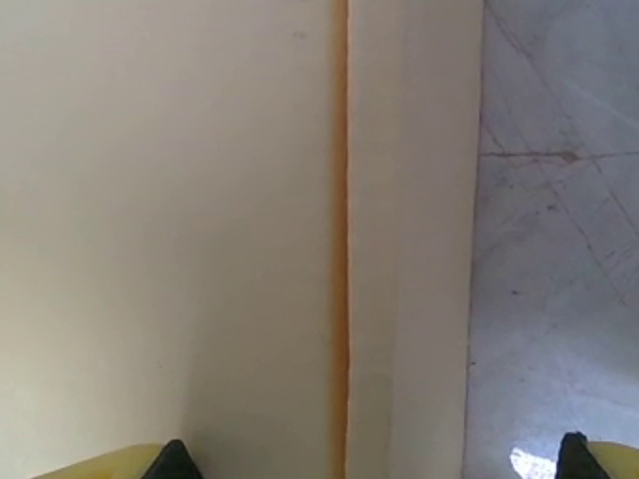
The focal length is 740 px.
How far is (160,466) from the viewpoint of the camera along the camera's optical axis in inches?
3.34

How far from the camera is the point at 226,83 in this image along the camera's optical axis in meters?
0.082

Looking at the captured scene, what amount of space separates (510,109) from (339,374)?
0.157 ft

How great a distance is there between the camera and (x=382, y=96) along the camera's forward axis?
76 mm

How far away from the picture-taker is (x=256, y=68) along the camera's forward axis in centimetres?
7.9

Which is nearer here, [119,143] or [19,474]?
[119,143]

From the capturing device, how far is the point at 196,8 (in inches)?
3.17

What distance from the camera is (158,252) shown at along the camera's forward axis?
9.2 cm

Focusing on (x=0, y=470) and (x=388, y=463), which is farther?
(x=0, y=470)

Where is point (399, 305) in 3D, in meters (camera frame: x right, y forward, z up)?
(0.009, 0.083, -0.007)

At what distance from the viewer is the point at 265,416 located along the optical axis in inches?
3.59

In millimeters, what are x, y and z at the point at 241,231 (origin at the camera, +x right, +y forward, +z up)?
(-9, 86, 1)

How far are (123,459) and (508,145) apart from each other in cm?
6.7

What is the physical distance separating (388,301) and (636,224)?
43 mm

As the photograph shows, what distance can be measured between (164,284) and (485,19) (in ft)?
0.193

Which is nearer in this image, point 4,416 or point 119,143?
point 119,143

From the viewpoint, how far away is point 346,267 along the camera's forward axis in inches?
3.25

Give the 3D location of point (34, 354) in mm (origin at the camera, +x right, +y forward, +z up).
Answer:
(-39, 106, -16)

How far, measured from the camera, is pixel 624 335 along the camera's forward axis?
107 mm

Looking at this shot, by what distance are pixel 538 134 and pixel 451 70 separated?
0.069 feet

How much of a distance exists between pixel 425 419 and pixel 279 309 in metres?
0.028
